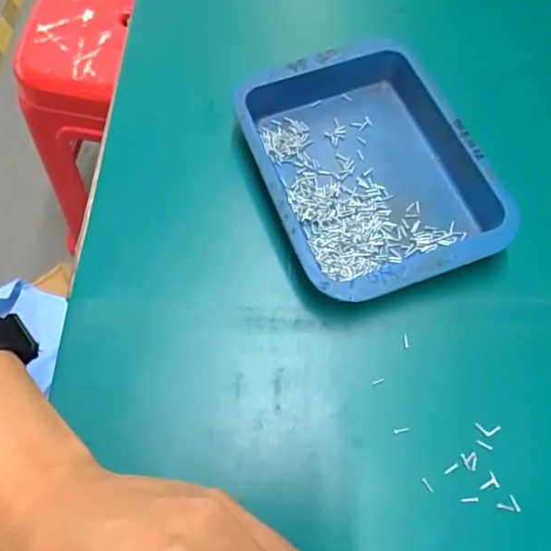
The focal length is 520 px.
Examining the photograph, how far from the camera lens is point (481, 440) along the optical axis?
0.257 meters

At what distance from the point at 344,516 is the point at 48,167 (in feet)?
2.514

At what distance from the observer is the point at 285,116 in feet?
1.083

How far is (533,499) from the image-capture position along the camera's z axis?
24.8 cm

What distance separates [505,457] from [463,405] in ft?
0.098

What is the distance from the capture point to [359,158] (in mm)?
316

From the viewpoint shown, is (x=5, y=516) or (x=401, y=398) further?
(x=401, y=398)

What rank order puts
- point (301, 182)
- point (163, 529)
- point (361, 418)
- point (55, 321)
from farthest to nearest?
point (55, 321) > point (301, 182) > point (361, 418) > point (163, 529)

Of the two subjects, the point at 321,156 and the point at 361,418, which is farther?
the point at 321,156

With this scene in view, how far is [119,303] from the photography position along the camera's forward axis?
0.925 feet

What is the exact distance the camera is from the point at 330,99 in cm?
33.7

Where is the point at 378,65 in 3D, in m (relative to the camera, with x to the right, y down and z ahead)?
(0.065, -0.133, 0.330)

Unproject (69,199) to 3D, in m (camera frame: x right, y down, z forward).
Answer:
(-0.351, -0.128, 0.887)

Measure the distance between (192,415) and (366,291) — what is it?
10.7 cm

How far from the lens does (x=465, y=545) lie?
240 mm

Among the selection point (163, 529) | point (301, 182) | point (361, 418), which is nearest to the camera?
point (163, 529)

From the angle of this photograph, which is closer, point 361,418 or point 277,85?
point 361,418

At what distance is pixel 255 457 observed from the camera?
0.833 feet

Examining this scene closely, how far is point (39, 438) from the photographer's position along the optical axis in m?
0.220

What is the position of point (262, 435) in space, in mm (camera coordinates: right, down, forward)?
(-6, 79, 258)

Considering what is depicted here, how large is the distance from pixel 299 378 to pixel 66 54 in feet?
2.030

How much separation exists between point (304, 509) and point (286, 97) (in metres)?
0.235

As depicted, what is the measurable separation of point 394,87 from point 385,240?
4.47 inches
